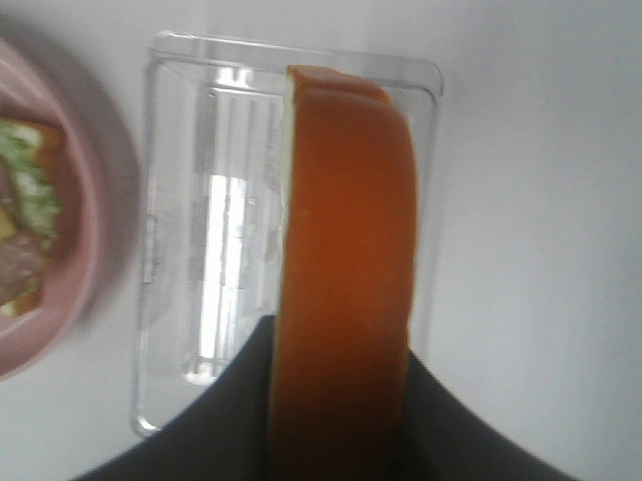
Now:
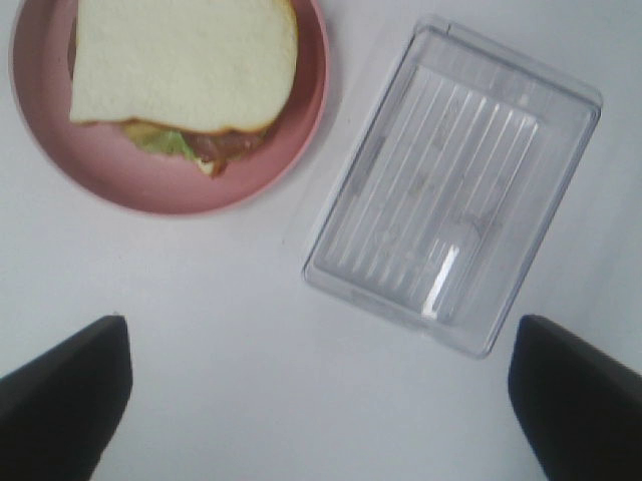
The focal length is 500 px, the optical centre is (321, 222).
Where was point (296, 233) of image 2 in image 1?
[150, 344]
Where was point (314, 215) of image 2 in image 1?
[164, 317]
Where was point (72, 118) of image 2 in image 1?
out of view
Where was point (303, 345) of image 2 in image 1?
hidden
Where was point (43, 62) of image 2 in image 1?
out of view
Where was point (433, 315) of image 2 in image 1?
hidden
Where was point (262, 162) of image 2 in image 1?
[73, 280]
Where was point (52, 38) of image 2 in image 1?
out of view
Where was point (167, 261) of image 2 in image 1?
[23, 413]
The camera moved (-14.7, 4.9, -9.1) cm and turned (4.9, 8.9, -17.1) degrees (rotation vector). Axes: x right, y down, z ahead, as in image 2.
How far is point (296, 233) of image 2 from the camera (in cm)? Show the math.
Same point in image 1: (150, 344)
Lens distortion: small
Without the rotation = (150, 344) rotated by (-4.9, -8.9, 17.1) degrees = (15, 327)
Parallax in x = 15 − 296 = -281 px
Pixels from centre = 15 − 321 = -306 px
Depth = (focal length × move right − pixels from centre × move ahead) ÷ parallax = (500 × (-14.7) − (-306) × (-9.1)) ÷ (-281) = (-7350 − 2784.6) ÷ (-281) = -10134.6 ÷ (-281) = 36.1 cm
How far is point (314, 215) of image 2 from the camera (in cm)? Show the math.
Same point in image 1: (164, 317)
Lens distortion: small
Without the rotation = (164, 317) rotated by (-4.9, -8.9, 17.1) degrees = (41, 302)
Parallax in x = 41 − 314 = -273 px
Pixels from centre = 41 − 321 = -280 px
Depth = (focal length × move right − pixels from centre × move ahead) ÷ parallax = (500 × (-14.7) − (-280) × (-9.1)) ÷ (-273) = (-7350 − 2548) ÷ (-273) = -9898 ÷ (-273) = 36.3 cm
